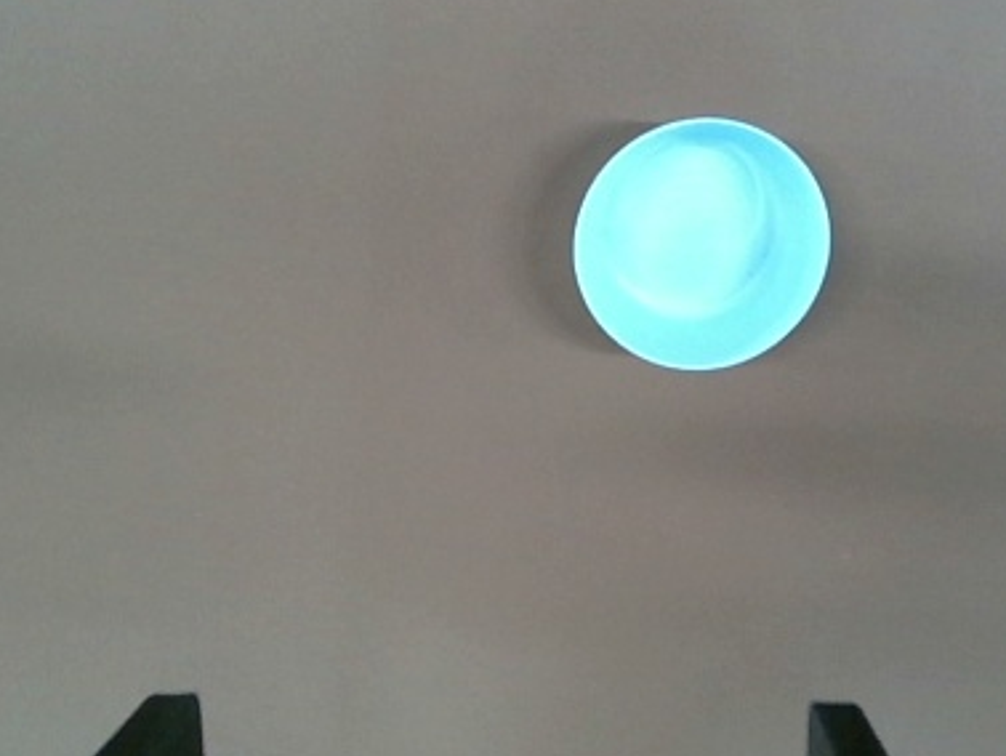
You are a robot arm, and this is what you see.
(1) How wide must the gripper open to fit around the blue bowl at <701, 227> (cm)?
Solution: 11.9
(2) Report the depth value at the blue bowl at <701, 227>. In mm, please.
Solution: 518
